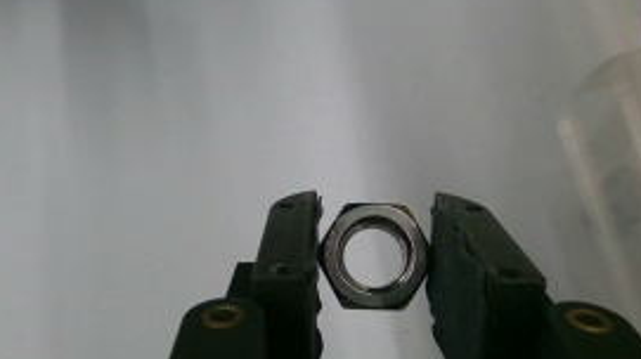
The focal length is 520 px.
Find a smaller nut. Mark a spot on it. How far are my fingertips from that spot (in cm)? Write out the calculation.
Where the fingertips would meet: at (363, 225), depth: about 11.2 cm
Smaller nut: at (389, 218), depth: about 9.2 cm
Ahead = object depth - fingertip depth = 9.2 - 11.2 = -2.0 cm
Right of the fingertips: about 0.3 cm
Down from the fingertips: about -0.2 cm
Total distance = sqrt(ahead^2 + right^2 + down^2) = sqrt((-2.0)^2 + 0.3^2 + (-0.2)^2) = 2.0 cm
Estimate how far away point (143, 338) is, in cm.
19.3
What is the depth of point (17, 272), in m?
0.206
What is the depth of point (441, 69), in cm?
21.2
